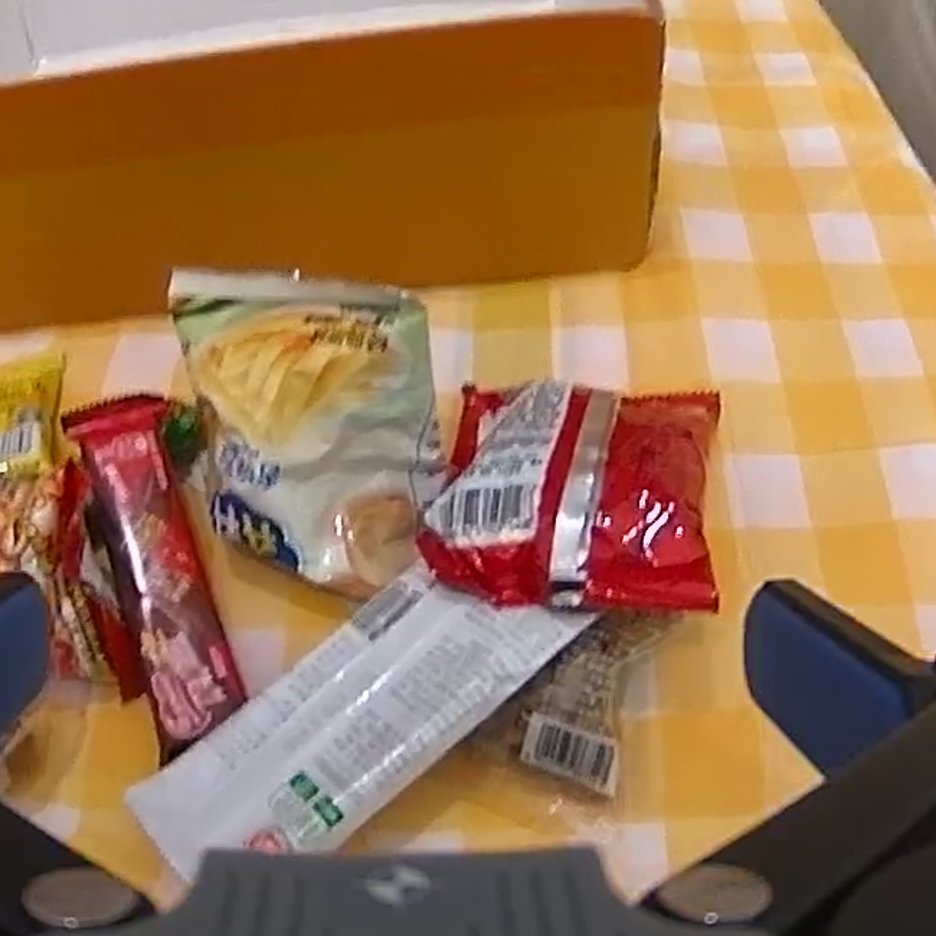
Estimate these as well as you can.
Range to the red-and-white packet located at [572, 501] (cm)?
28.8
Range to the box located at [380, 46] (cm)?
34.2
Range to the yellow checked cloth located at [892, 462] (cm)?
34.2
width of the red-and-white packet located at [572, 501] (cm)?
7.4
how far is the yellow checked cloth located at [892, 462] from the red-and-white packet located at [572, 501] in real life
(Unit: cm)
13.3
